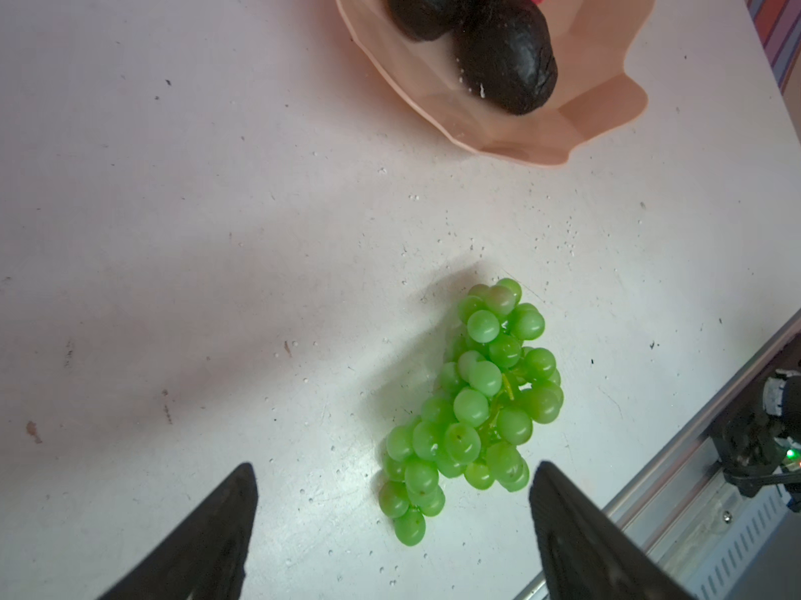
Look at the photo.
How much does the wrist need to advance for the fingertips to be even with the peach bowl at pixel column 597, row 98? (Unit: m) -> 0.220 metres.
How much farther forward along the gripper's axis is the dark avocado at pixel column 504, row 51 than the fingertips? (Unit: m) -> 0.205 metres.
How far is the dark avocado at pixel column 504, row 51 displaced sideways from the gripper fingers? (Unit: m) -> Right: 0.079 metres.
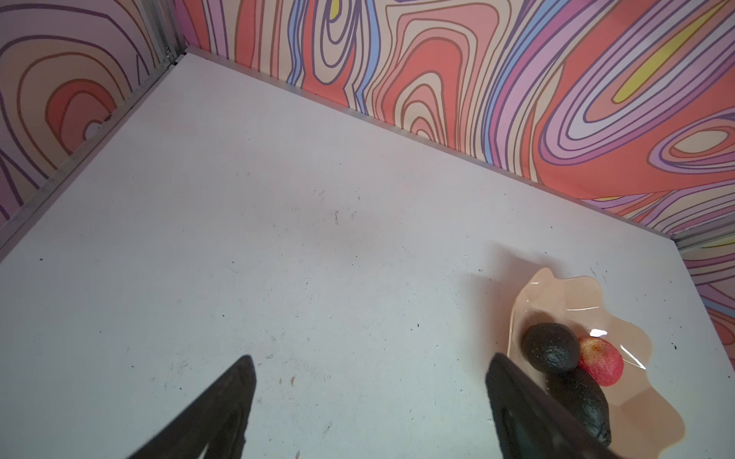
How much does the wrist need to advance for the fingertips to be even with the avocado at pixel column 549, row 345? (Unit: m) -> 0.163 metres.
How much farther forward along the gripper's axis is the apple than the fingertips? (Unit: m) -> 0.162 metres.
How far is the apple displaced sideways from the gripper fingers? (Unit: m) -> Right: 0.307 metres.
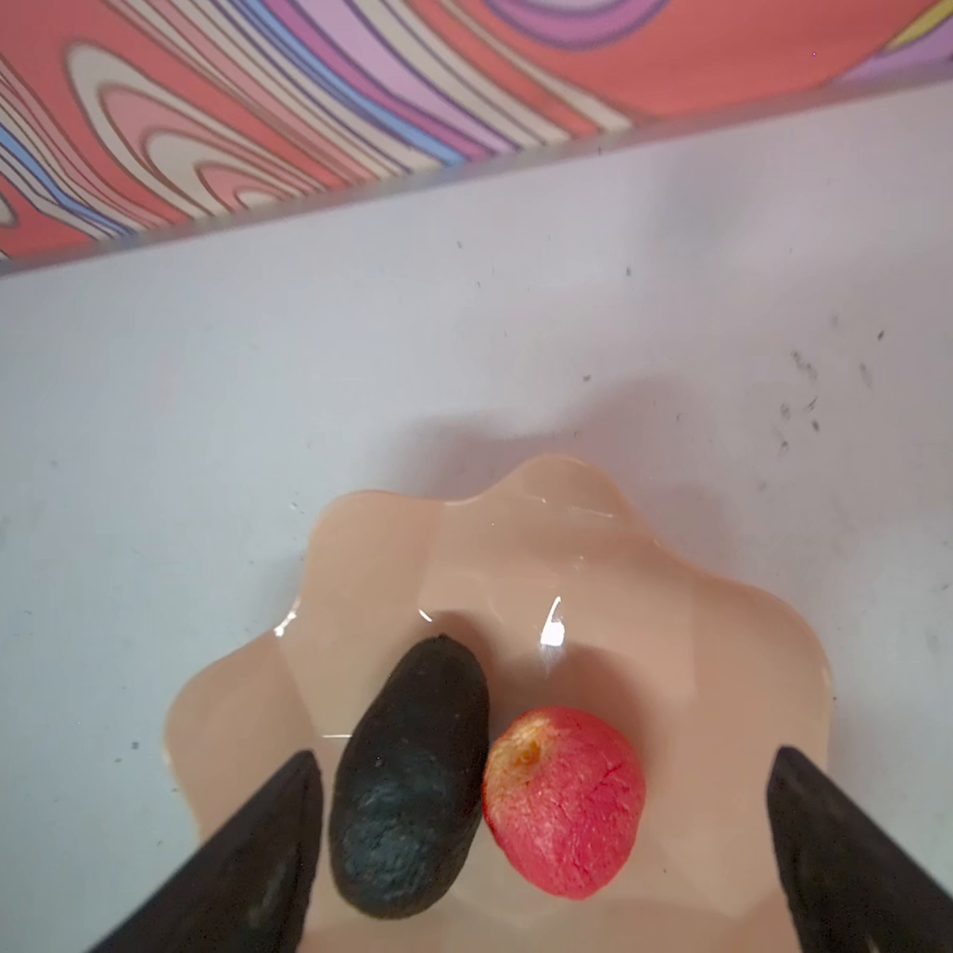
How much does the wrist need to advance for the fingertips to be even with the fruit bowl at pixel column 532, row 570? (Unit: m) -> 0.127 metres.
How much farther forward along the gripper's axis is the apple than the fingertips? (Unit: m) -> 0.053 metres.
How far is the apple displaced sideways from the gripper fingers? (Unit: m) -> Right: 0.009 metres.
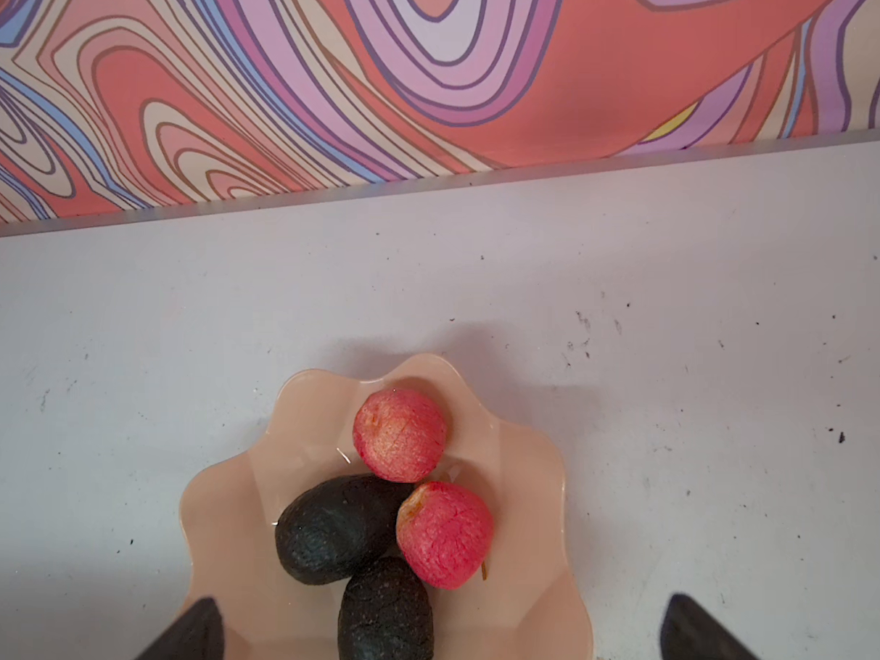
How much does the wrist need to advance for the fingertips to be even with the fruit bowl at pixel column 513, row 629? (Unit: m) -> 0.120 metres.
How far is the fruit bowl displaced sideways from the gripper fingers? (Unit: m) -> Right: 0.046 metres.
